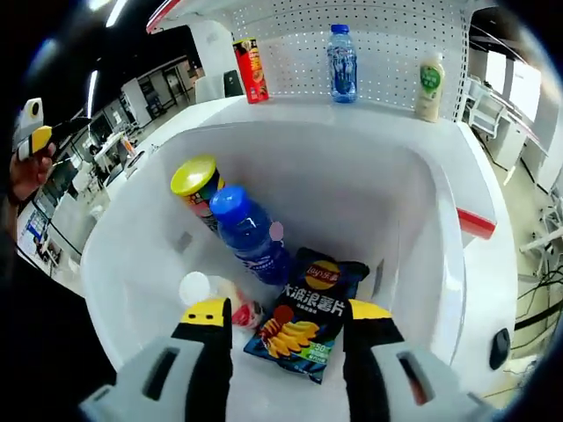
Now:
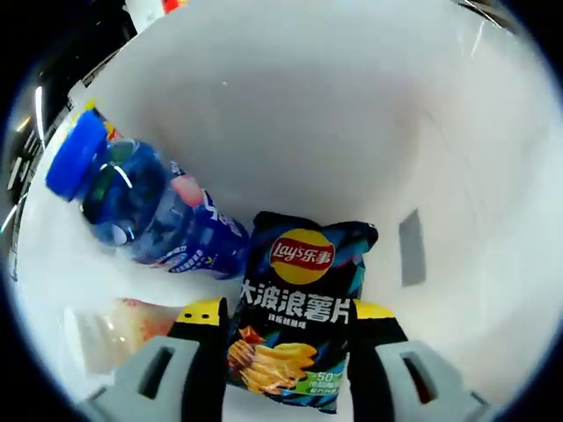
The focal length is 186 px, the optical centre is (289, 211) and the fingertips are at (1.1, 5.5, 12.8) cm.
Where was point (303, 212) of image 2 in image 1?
[327, 252]
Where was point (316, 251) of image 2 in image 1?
[330, 274]
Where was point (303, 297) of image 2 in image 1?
[318, 296]
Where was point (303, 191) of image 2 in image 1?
[329, 240]
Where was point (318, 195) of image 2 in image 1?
[337, 243]
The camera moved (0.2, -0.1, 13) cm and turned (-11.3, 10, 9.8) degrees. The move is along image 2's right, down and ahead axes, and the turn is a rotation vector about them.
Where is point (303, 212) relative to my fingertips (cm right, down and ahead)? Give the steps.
In image 1: (327, 252)
Lens distortion: small
Without the rotation = (327, 252) rotated by (11.3, -10, -9.8) degrees = (297, 210)
Parallax in x = 297 - 303 = -6 px, too small to triangulate
Depth ~ 18.1 cm
Right of the camera = (x - centre x) * depth / focal length = (303 - 289) * 18.1 / 186 = 1.4 cm
Down from the camera = (y - centre y) * depth / focal length = (212 - 211) * 18.1 / 186 = 0.1 cm
Offset = (right, down, depth) - fingertips = (1.4, 0.1, 18.1) - (1.1, 5.5, 12.8) = (0.3, -5.4, 5.3) cm
If I closed now, would that point be between the fingertips? no
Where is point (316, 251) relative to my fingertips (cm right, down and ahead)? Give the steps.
In image 1: (330, 274)
Lens distortion: too large to triangulate
Depth ~ 15.0 cm
Right of the camera ~ 2.2 cm
Down from the camera ~ 3.4 cm
Offset = (right, down, depth) - fingertips = (2.2, 3.4, 15.0) - (1.1, 5.5, 12.8) = (1.1, -2.1, 2.2) cm
If I closed now, would that point be between the fingertips? no
